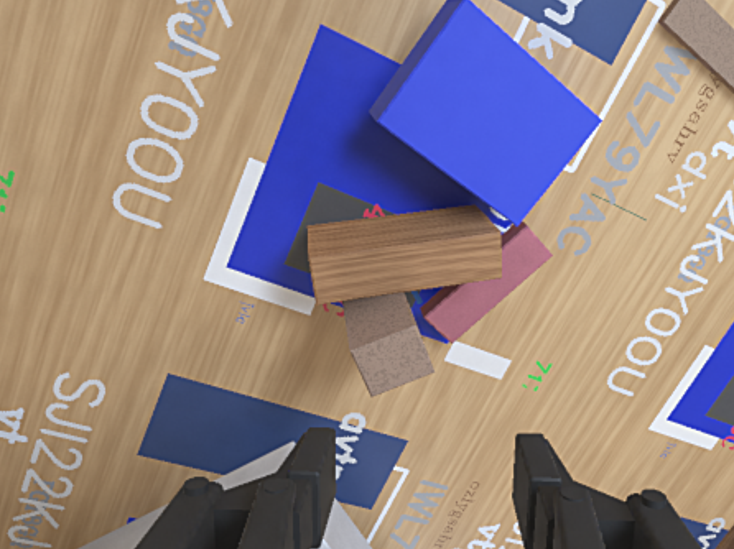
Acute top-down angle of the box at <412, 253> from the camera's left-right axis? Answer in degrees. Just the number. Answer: 6
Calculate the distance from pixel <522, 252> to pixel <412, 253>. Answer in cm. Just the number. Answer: 6.5
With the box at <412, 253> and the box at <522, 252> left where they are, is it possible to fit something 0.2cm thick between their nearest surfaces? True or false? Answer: True.
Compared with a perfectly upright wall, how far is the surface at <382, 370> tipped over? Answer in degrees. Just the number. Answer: 90
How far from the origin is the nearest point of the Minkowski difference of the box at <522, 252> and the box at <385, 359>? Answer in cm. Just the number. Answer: 0.9
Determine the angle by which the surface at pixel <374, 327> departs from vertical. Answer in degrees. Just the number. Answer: 0
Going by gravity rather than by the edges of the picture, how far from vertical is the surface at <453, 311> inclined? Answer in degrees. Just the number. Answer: 90
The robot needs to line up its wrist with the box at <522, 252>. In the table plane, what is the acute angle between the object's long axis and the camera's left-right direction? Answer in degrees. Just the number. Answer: 44
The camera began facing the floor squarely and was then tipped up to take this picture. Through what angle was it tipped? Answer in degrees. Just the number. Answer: 23
